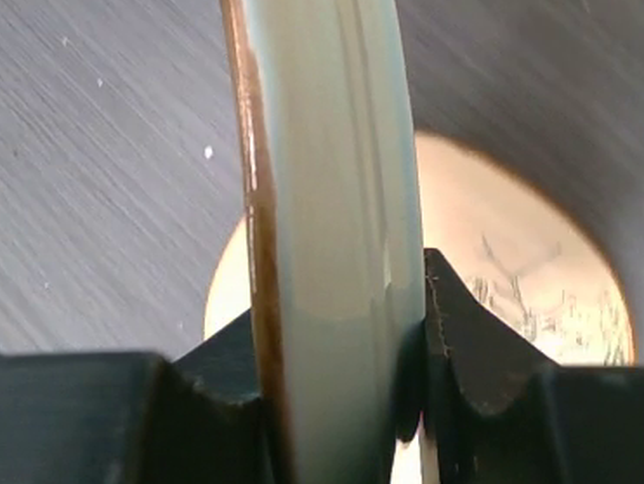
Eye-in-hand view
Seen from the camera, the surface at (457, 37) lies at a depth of 31.3 cm.
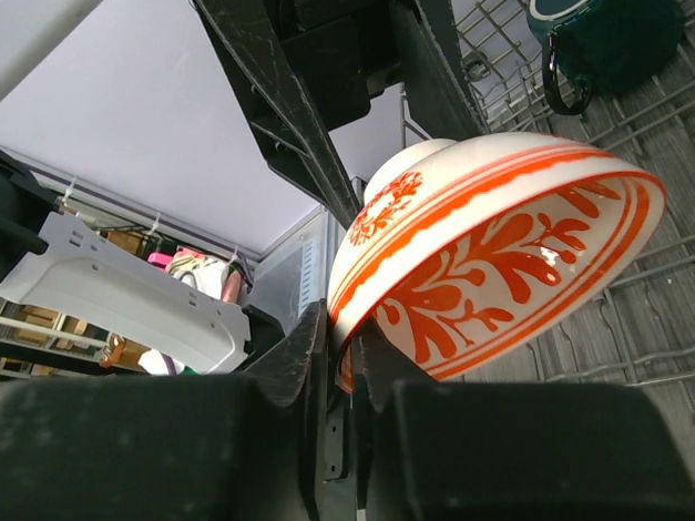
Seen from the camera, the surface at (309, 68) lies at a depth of 19.4 cm.
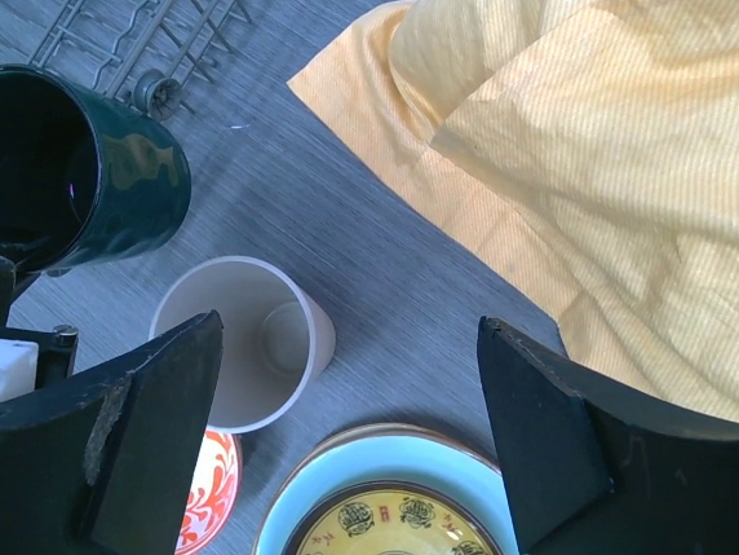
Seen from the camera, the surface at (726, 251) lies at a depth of 22.4 cm.
